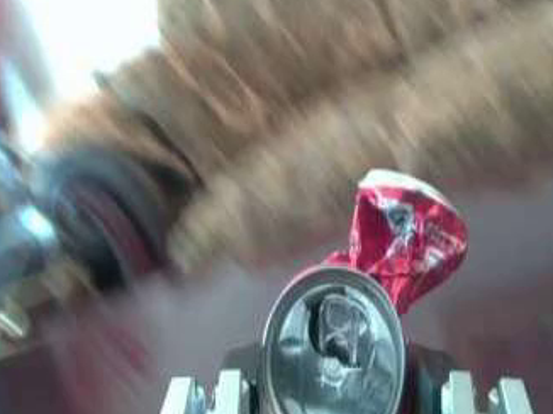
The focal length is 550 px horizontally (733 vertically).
Which of the two, pixel (441, 5) or pixel (516, 296), is further from the camera?
=> pixel (441, 5)
How far is pixel (139, 236) to pixel (441, 5)?
=> roughly 0.93 m
Estimate how far pixel (362, 68) lies from pixel (350, 182) in the physical scene.
=> roughly 0.58 m
need distance pixel (206, 83) to pixel (263, 17)
=> roughly 0.33 m
From the camera's point of view, which is nearer: pixel (350, 182) or pixel (139, 236)?
=> pixel (350, 182)
Pixel (263, 17) or pixel (206, 83), farther from camera?
=> pixel (263, 17)
I'd like the distance from the camera to pixel (362, 68).
=> roughly 1.59 m
